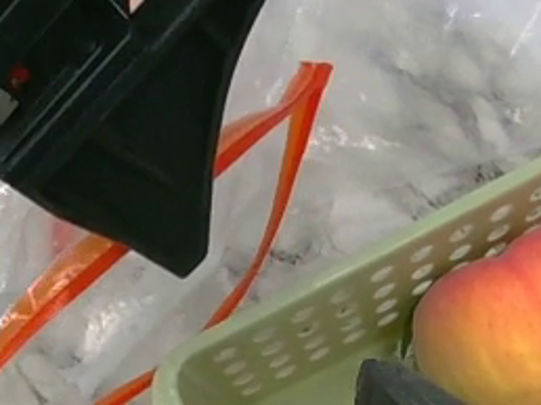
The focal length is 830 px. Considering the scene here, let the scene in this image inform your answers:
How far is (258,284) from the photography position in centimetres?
36.0

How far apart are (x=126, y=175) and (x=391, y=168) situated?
6.84 inches

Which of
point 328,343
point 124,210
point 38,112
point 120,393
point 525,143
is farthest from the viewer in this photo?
point 525,143

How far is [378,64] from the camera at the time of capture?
0.396 m

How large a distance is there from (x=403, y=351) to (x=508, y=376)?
75mm

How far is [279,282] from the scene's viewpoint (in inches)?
14.12

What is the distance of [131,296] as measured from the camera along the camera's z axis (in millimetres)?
365

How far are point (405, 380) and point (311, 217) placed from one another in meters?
0.241

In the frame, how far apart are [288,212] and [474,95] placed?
0.319 feet

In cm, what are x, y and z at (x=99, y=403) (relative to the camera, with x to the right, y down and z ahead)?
(-7.2, 8.5, 33.7)

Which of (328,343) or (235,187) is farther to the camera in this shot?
(235,187)

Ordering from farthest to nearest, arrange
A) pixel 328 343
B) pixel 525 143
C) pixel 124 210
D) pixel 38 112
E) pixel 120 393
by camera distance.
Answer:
pixel 525 143, pixel 120 393, pixel 328 343, pixel 124 210, pixel 38 112

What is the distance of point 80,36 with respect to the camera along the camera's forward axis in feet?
0.668

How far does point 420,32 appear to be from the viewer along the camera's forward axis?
39.9cm

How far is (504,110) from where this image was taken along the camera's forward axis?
0.376m

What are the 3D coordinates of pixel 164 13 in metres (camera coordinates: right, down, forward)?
(-0.026, -0.045, 0.200)

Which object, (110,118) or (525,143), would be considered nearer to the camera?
(110,118)

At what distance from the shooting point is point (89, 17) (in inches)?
8.13

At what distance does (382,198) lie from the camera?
1.206 feet

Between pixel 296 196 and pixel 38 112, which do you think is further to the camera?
pixel 296 196

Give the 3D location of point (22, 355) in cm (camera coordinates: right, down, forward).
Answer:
(-11.3, 6.9, 36.2)

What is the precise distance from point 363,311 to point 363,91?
12.7 centimetres

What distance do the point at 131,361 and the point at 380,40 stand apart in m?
0.188
